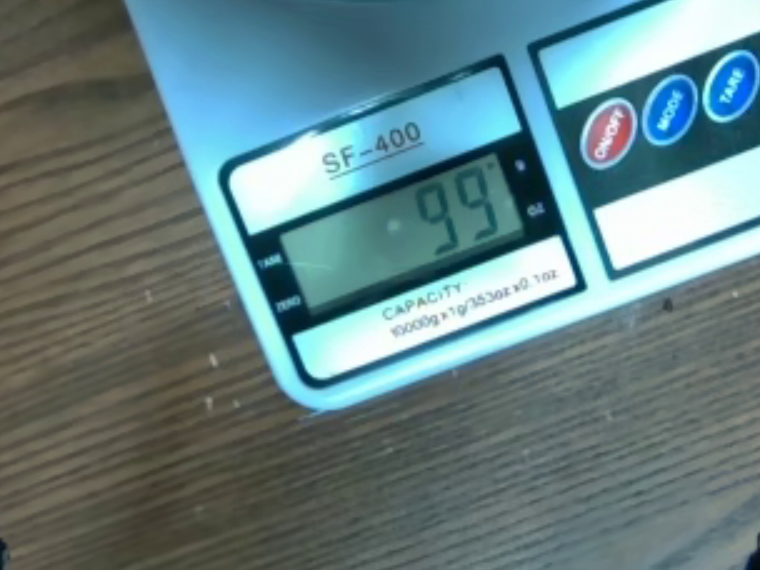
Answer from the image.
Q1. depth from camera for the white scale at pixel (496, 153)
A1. about 18.0 cm

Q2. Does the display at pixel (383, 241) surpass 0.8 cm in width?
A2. yes

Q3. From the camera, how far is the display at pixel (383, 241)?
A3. about 18.3 cm

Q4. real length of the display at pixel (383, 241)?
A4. about 5.1 cm

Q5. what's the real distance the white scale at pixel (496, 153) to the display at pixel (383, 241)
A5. about 3.2 cm

